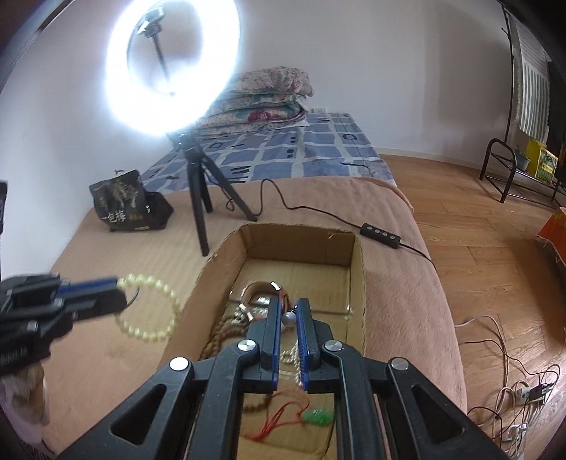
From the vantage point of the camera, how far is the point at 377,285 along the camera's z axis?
27.4 cm

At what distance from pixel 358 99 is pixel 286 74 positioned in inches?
26.99

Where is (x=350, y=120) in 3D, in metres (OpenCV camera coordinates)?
(0.367, -0.696, 1.019)

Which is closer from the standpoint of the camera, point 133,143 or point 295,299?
point 295,299

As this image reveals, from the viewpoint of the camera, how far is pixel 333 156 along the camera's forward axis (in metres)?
0.629

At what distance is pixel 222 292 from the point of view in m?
0.267

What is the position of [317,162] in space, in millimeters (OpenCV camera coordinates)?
(96, -243, 592)

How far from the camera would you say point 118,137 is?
0.635 metres

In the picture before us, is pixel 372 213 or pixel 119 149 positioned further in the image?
pixel 119 149

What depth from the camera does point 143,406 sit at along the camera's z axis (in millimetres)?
43

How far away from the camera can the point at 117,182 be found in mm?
359

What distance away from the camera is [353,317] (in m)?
0.217

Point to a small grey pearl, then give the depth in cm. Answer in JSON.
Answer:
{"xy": [288, 318], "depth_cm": 12.0}

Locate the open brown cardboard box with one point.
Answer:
[357, 269]

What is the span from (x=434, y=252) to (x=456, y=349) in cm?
63.7

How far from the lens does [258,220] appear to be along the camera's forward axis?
41.0 centimetres

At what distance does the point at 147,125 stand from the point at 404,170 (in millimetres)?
1413

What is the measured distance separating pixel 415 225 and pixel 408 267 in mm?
122

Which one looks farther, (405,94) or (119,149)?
(405,94)
